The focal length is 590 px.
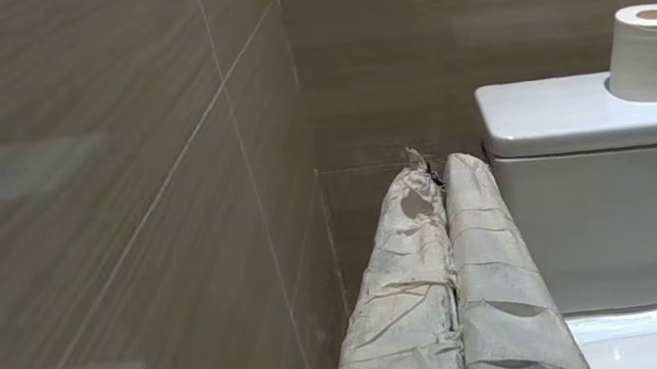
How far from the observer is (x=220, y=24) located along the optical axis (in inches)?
22.97

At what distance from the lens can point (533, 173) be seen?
698mm

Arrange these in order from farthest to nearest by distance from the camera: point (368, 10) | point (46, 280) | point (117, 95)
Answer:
point (368, 10) > point (117, 95) > point (46, 280)

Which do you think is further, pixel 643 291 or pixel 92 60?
pixel 643 291

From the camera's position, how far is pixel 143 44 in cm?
41.0

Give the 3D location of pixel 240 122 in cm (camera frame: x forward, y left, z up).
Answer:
(60.9, 8.7, 6.2)

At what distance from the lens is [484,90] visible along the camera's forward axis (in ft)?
2.640

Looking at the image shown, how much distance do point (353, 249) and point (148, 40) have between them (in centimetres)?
73.5

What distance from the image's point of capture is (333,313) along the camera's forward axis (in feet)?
3.361

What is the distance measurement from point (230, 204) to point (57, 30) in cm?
25.5

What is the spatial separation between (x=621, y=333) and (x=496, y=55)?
0.452 metres

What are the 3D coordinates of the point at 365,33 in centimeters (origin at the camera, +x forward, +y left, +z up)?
(88.4, -5.9, 22.5)

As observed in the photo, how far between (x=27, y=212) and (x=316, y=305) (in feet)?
2.134

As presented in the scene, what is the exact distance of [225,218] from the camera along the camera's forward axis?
530 mm

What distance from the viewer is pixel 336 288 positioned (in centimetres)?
107.7

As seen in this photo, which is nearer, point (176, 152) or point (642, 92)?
point (176, 152)

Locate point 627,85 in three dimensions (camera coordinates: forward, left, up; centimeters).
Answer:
(70.8, -38.0, 12.6)

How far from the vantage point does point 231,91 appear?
59.5 cm

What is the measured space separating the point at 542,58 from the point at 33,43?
0.765m

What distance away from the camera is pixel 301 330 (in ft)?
2.526

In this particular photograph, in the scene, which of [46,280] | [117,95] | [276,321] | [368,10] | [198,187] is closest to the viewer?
[46,280]

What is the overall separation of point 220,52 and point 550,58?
54.7 centimetres

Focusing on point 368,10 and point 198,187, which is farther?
point 368,10
